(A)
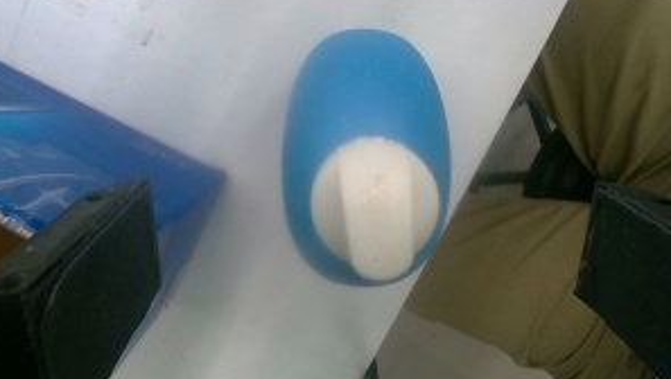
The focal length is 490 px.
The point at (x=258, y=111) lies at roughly 0.305 metres from the camera.
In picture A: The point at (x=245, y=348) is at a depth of 0.339 metres.
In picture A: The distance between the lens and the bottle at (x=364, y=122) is 0.131 metres.
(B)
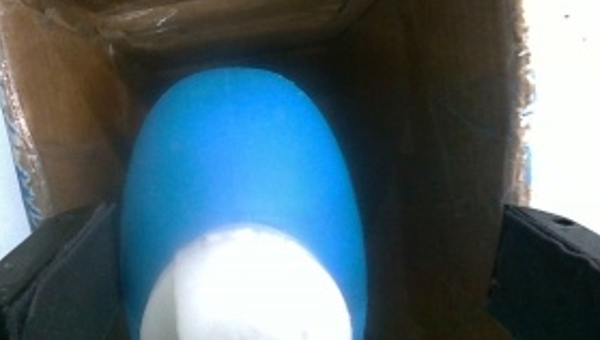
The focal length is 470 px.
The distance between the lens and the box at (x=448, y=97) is 0.127 metres.
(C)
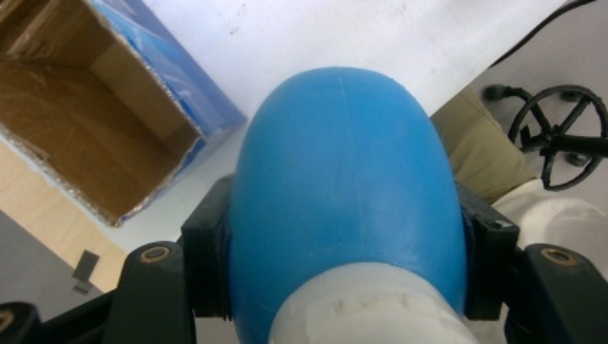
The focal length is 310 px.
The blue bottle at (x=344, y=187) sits 0.071 metres from the camera.
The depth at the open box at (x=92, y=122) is 0.274 metres.
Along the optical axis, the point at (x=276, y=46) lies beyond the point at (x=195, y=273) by 0.271 metres.
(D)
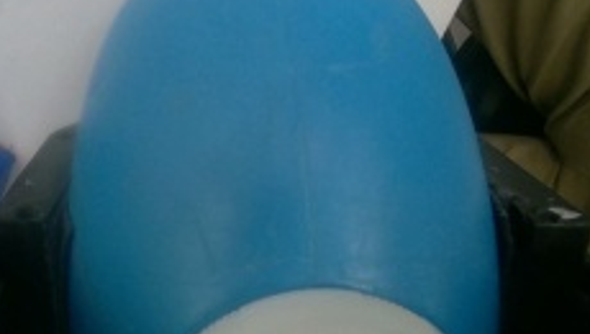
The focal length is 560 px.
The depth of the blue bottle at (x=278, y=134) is 0.071 metres.
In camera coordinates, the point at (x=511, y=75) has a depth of 0.465 metres.
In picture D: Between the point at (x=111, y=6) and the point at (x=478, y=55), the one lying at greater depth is the point at (x=478, y=55).
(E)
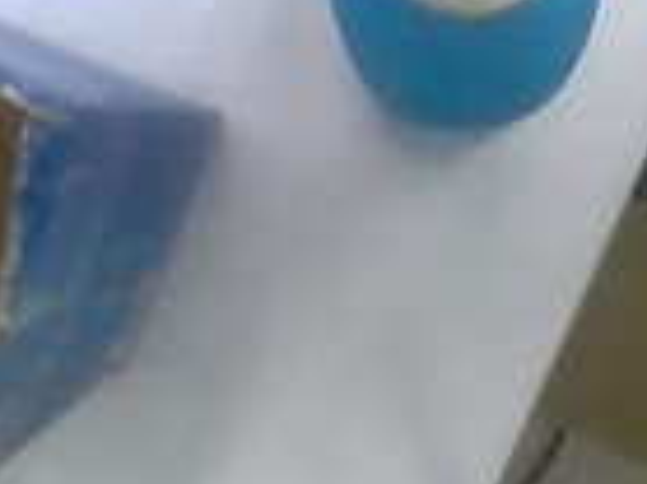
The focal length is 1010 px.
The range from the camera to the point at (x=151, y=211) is 0.302 metres.
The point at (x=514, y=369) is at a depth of 0.362 metres.
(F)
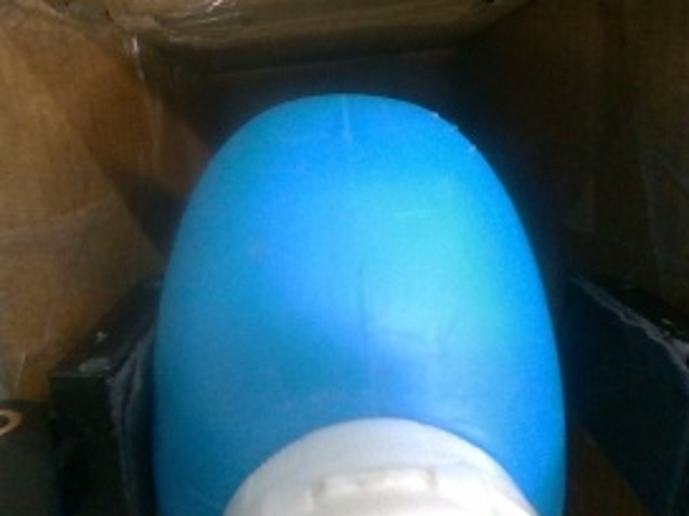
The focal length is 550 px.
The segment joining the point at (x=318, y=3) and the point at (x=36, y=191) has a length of 0.077 metres.
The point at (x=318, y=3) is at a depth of 0.122 metres.
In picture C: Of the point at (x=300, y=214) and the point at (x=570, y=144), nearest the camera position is the point at (x=300, y=214).
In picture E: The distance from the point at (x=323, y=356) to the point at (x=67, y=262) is 0.153 metres.
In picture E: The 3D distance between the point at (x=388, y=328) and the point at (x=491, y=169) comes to 0.067 metres.
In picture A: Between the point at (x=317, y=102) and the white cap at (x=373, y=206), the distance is 0.042 metres.
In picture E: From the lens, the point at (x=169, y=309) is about 0.368 metres away.
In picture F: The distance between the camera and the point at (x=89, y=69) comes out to 0.091 metres.
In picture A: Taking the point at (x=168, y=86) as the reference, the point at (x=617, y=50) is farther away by 0.120 metres.
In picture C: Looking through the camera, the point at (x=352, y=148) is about 0.075 metres away.
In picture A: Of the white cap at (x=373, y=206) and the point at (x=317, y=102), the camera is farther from the point at (x=317, y=102).
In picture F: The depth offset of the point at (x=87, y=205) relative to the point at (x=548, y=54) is -0.043 metres.
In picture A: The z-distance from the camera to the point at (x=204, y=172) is 0.294 metres.
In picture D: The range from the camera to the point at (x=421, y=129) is 0.079 metres.
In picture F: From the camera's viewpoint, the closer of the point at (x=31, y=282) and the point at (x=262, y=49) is the point at (x=31, y=282).
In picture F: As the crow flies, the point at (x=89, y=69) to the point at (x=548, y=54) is 0.100 metres.
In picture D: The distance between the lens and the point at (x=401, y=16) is 0.087 metres.
